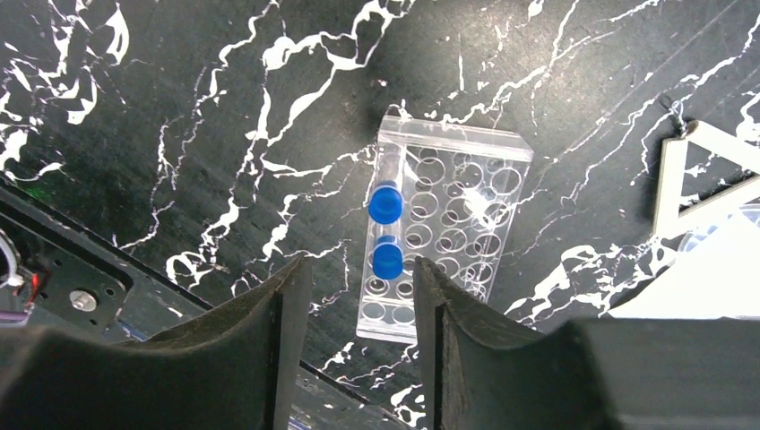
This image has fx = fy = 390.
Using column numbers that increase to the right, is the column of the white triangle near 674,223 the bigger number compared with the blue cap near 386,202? Yes
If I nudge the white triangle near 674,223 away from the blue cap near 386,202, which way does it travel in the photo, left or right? Right
